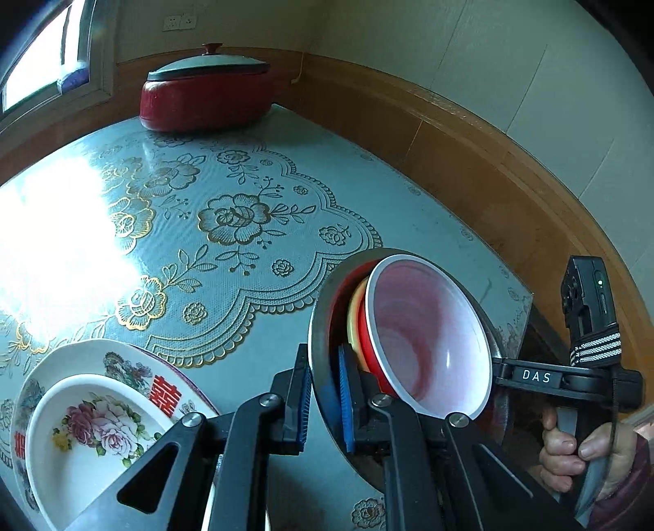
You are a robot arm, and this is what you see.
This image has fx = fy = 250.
**Question:** please estimate depth for the tabletop near (254, 196)
I need it in mm.
**Answer:** 320 millimeters.

**Question:** Based on this photo, what's the distance between the white-rimmed red bowl near (425, 339) and the spot at (187, 358)? I need it in mm.
**Answer:** 188 millimeters.

**Question:** Is the red lidded pot near (204, 97) out past 200 millimeters from the camera? Yes or no?
**Answer:** Yes.

**Question:** farther from camera: the spot at (446, 162) or the yellow bowl near (352, 316)?
**Answer:** The spot at (446, 162).

**Question:** Tell me the distance from the camera to the white-rimmed red bowl near (425, 339). I need it in mm.
**Answer:** 165 millimeters.

**Question:** camera distance: the spot at (177, 316) less than the metal basin near (322, 326)? Yes or no?
**Answer:** No.

**Question:** Range to the spot at (278, 239)? I need it in mm.
**Answer:** 285 millimeters.

**Question:** distance camera the spot at (416, 360)
I need it in mm.
**Answer:** 163 millimeters.

